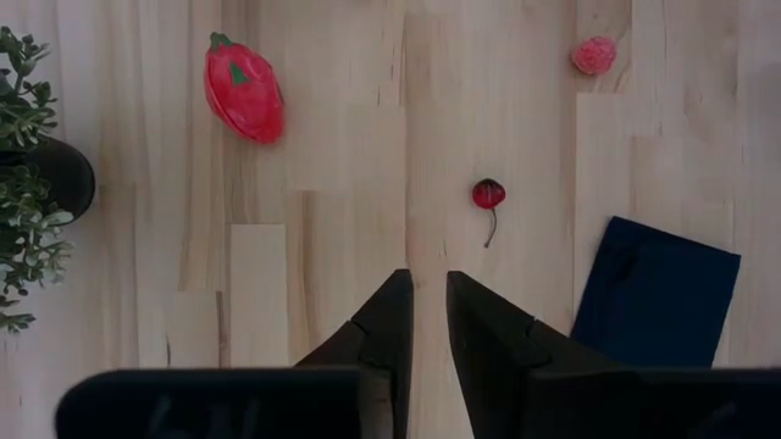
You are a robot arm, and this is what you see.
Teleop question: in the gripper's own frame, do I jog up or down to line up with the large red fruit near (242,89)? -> up
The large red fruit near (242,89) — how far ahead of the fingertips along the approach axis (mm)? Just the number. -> 174
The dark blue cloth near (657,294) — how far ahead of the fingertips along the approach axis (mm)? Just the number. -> 180
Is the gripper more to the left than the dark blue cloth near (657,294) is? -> Yes.
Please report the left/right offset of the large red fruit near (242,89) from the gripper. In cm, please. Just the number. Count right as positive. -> -10.9
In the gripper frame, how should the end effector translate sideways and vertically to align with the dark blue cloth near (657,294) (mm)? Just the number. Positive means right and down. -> [201, 105]
